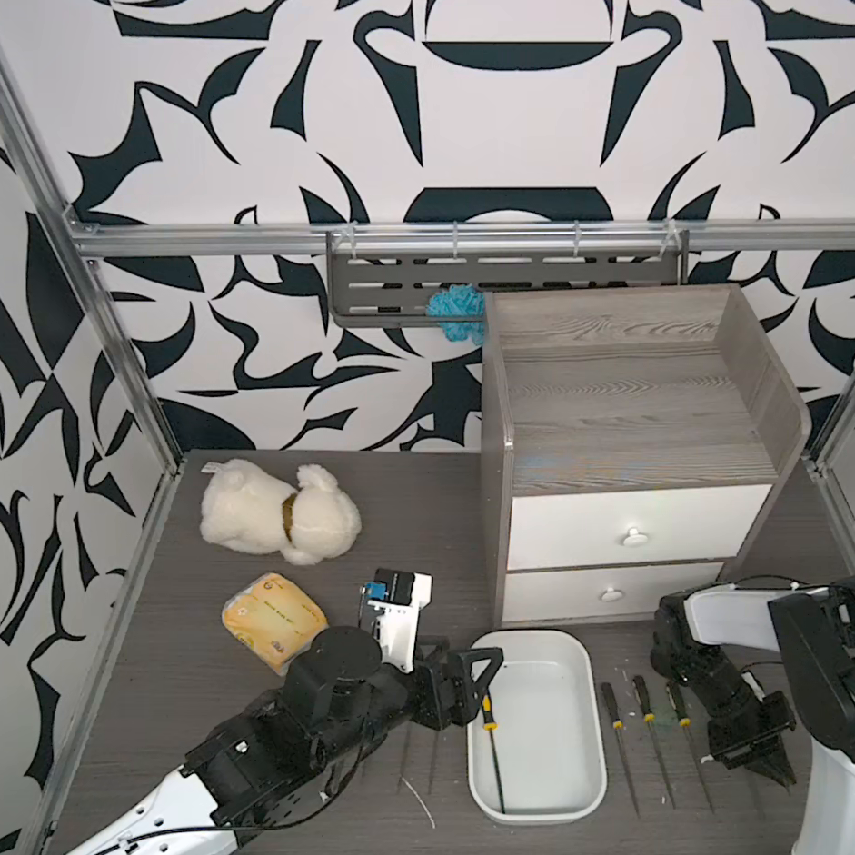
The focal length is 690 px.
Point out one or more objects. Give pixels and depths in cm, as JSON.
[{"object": "white plush dog toy", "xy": [245, 509], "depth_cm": 99.9}, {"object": "teal cloth ball", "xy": [461, 311], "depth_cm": 92.1}]
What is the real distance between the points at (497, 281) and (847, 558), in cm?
71.3
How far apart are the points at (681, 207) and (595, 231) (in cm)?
12.2
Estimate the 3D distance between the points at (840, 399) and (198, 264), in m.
1.054
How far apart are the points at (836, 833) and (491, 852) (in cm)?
38.4
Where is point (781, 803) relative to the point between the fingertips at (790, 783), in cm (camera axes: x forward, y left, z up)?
2.3, 0.0, -3.3
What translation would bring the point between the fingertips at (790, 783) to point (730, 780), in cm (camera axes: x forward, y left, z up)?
3.8, 5.7, -1.1
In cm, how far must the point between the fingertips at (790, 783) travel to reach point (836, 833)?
24.3
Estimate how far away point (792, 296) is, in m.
1.043
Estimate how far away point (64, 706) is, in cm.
95.2
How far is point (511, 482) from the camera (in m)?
0.740
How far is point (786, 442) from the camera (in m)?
0.735
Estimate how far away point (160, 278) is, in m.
1.001
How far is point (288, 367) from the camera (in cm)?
113.4
